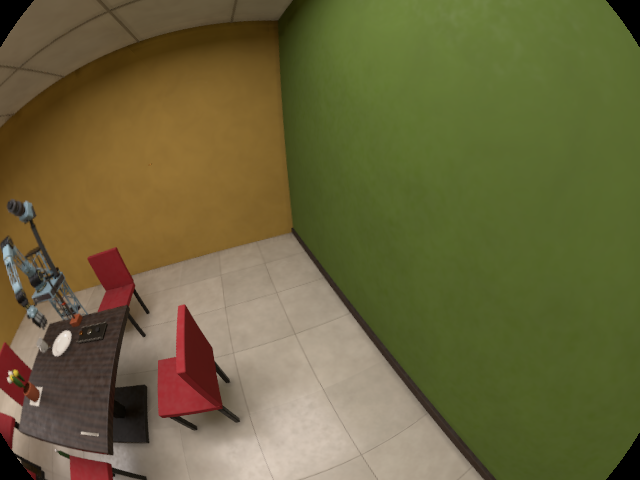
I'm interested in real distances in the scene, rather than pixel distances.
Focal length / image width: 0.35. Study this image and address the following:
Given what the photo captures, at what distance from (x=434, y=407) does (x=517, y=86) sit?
183.9cm

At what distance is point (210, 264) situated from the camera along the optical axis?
2865 millimetres

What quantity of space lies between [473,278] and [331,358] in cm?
133.2

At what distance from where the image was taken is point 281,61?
215.2 centimetres

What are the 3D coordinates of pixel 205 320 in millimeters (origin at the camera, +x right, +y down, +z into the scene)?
(-1189, 836, 2028)

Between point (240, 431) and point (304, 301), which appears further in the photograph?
point (304, 301)

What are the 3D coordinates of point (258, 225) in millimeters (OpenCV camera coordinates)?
(-906, -214, 3229)

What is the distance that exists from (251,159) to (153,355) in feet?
8.482

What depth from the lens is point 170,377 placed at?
1047mm

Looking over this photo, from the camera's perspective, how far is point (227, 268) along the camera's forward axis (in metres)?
2.784

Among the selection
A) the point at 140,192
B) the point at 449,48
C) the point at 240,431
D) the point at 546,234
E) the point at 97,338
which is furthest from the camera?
the point at 140,192

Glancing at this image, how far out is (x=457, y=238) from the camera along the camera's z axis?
0.851 meters

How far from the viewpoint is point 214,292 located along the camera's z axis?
2.393m

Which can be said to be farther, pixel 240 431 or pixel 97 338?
pixel 240 431

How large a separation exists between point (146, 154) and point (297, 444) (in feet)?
10.875

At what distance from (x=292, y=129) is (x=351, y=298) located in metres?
1.978

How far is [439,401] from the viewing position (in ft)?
3.570

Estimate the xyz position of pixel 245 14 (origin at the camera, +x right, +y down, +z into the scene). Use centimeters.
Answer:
(-86.8, -262.7, 156.8)

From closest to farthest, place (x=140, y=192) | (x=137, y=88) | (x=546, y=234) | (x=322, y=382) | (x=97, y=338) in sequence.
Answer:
(x=546, y=234)
(x=97, y=338)
(x=322, y=382)
(x=137, y=88)
(x=140, y=192)

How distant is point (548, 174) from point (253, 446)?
2.079 metres

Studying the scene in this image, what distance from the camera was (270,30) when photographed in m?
1.934

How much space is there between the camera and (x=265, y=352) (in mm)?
1746
